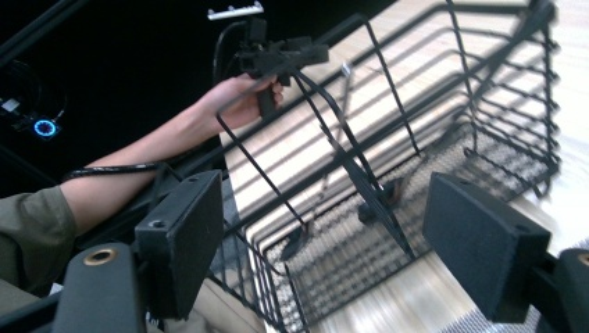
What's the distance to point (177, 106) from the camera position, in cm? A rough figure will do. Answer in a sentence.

Measured from the camera, point (177, 106) is 114 cm away.

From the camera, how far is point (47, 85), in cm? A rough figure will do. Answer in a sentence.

From the look of it, point (47, 85) is 98 cm from the camera.

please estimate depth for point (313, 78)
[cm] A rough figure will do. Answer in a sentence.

Measured from the camera, point (313, 78) is 53 cm away.

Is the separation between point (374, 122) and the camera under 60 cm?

Yes.

